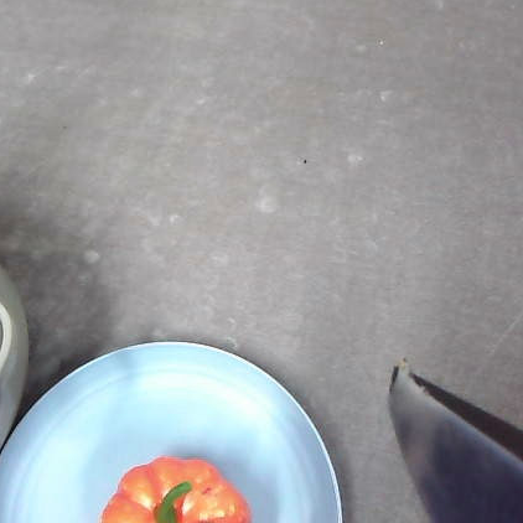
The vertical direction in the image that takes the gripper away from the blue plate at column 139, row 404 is up.
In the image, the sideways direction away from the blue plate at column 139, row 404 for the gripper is right.
